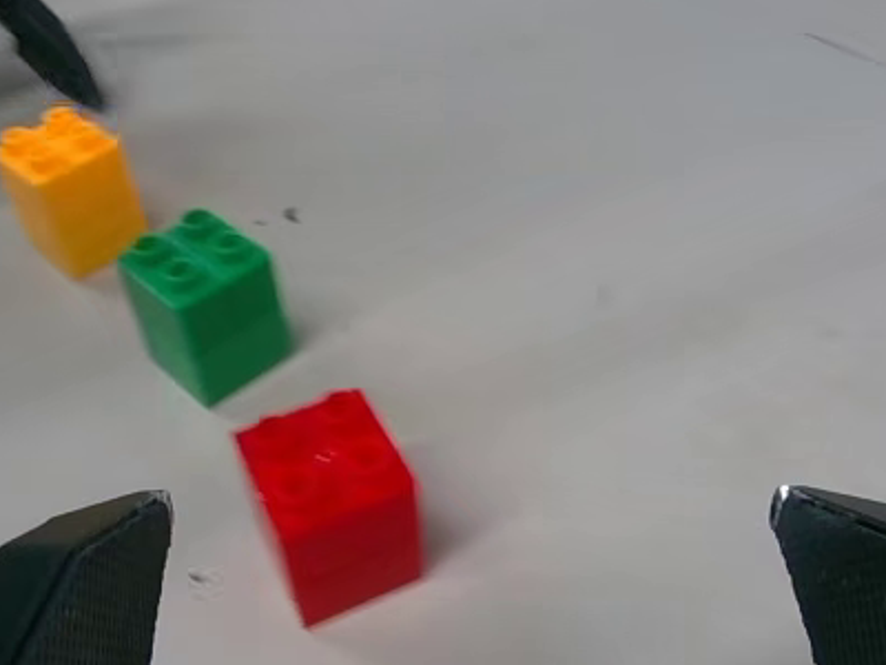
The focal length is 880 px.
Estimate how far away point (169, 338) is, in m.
0.230
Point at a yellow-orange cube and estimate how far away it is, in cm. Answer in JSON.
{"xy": [63, 169], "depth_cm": 25.9}
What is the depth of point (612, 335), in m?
0.234
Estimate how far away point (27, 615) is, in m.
0.067
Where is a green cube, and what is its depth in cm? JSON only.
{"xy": [202, 284], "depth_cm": 22.1}
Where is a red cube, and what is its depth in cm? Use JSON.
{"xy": [335, 484], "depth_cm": 17.6}
